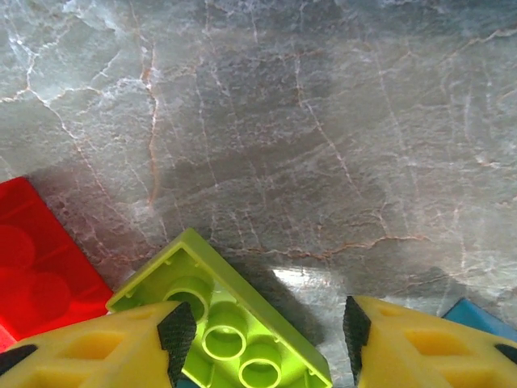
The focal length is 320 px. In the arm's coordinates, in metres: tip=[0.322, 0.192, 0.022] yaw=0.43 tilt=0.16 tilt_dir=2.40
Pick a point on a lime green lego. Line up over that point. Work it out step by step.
Lime green lego: pixel (246, 347)
Spot straight below the gripper: (263, 310)
Error right in the image ≈ -0.006 m
Error up in the image ≈ -0.015 m
Image right, in the arm's axes = (cos(yaw), sin(yaw)) = (cos(0.43), sin(0.43)) = (0.909, 0.417)
Image up, in the arm's axes = (-sin(yaw), cos(yaw)) = (-0.417, 0.909)
Move = error right · image right + error up · image up = -0.006 · (0.909, 0.417) + (-0.015) · (-0.417, 0.909) = (0.001, -0.016) m
New position = tip + move = (0.322, 0.192) + (0.001, -0.016) = (0.323, 0.176) m
Length of the move = √(0.001² + (-0.016)²) = 0.016 m
Lined up before the move (within 0.02 m)? 0.016 < 0.02, so yes
